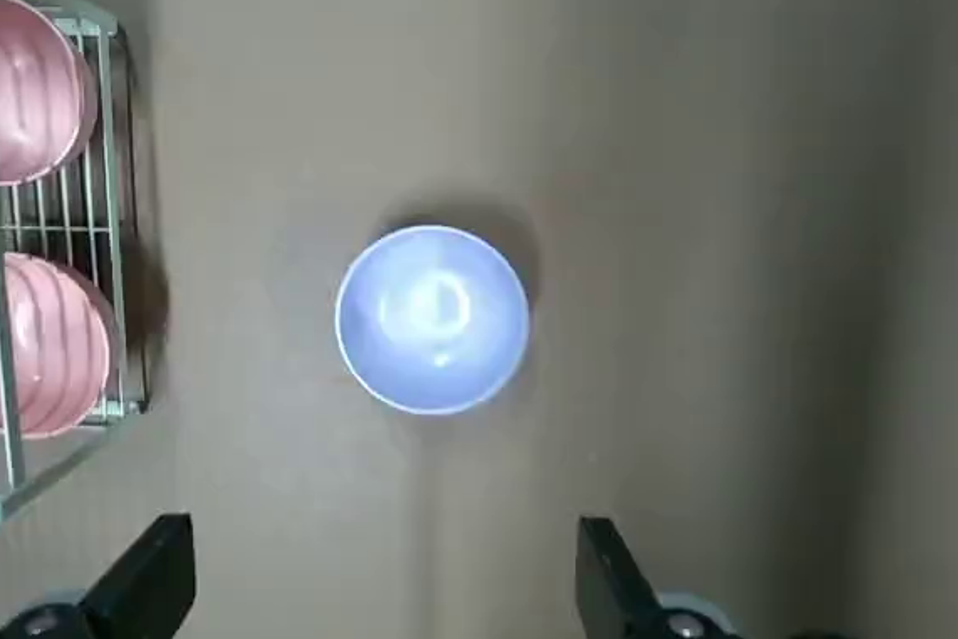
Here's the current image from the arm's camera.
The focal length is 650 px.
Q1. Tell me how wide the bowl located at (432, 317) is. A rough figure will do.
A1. About 14 centimeters.

